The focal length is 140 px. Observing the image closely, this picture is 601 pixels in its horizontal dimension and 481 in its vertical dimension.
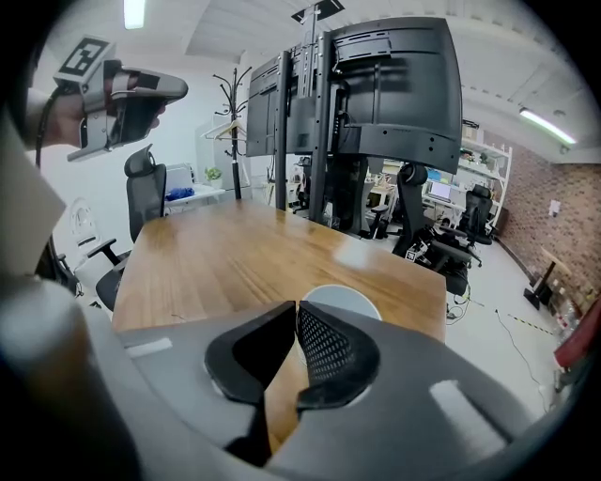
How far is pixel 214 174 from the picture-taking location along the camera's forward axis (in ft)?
3.357

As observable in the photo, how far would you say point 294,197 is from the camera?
323.6cm

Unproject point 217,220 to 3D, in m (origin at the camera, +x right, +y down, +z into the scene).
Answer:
(-0.335, -0.063, 0.523)

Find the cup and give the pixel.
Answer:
(343, 295)

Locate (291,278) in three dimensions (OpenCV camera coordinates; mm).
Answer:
(-17, 82, 264)

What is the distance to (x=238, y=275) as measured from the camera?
262mm

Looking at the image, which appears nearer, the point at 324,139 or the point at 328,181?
the point at 324,139

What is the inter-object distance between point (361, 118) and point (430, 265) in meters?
0.893

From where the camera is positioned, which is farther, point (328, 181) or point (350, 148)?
point (328, 181)

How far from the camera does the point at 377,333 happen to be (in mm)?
60

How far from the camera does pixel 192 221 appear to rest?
0.514m

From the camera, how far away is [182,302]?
18.8 centimetres

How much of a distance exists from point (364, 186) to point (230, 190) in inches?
58.13

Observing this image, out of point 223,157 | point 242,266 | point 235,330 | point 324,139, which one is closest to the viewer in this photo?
point 235,330

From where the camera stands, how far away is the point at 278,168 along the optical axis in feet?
1.918

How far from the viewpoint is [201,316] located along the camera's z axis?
17.5cm

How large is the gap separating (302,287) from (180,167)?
51.47 inches

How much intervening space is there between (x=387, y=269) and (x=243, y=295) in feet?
0.992
